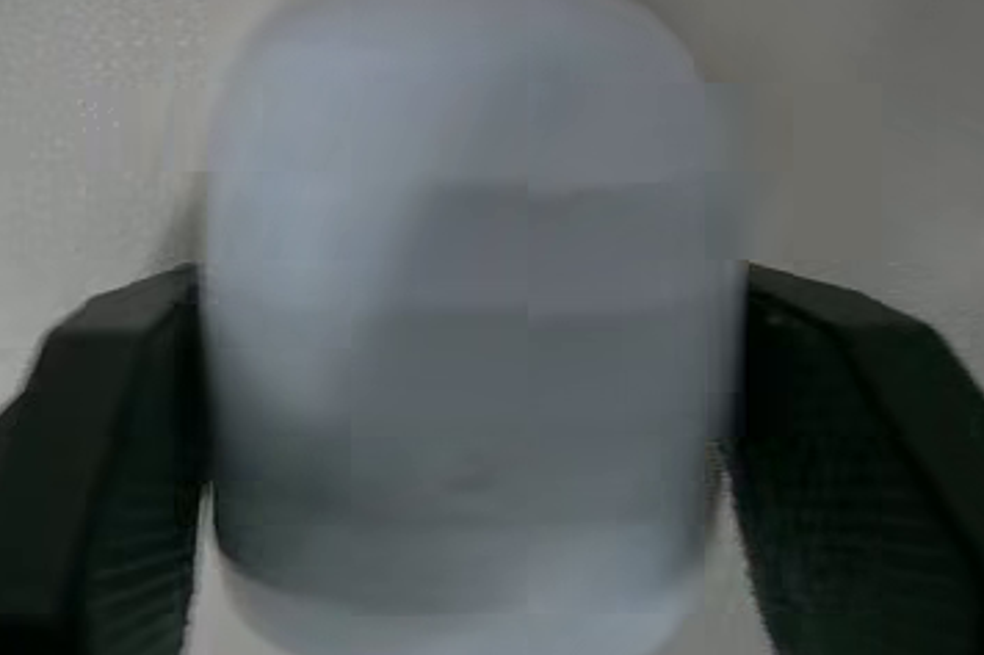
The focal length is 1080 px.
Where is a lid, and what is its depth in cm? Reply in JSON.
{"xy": [462, 189], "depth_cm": 7.8}
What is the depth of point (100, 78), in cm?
9.9
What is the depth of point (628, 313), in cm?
8.0
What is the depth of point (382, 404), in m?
0.079
